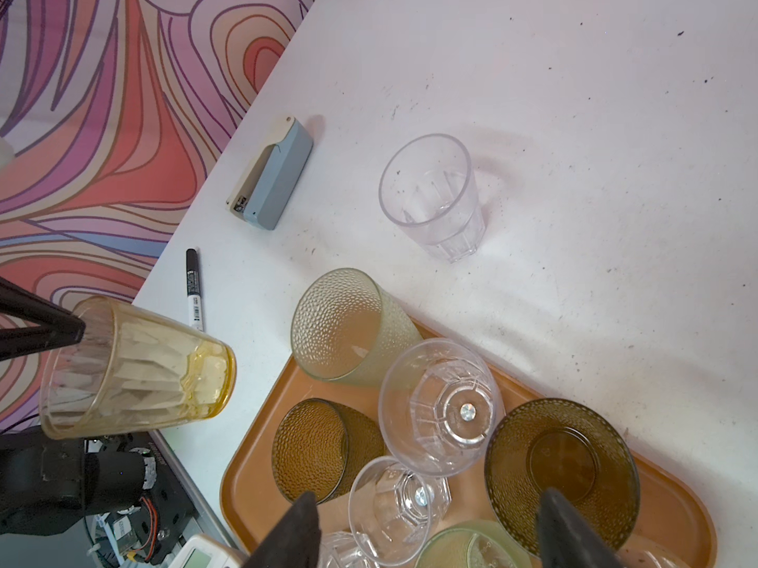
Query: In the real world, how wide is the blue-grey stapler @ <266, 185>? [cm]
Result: I'd put it at 6.5 centimetres.
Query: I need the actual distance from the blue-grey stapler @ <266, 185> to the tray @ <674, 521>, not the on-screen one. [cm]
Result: ~52.6 centimetres
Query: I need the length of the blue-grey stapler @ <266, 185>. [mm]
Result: It's 142 millimetres long.
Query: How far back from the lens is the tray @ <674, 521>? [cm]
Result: Its depth is about 23.5 centimetres.
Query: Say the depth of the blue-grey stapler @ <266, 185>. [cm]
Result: 46.6 centimetres.
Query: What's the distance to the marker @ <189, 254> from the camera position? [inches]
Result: Looks like 20.7 inches.
